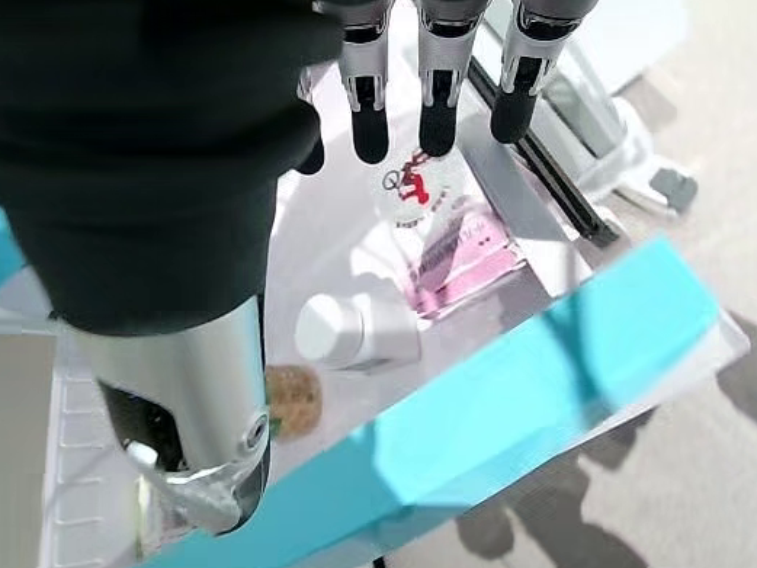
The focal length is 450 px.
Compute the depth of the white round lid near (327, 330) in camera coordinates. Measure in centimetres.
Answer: Somewhere near 25.0 cm.
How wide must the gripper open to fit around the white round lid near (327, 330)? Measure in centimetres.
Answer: 3.9 cm, roughly.
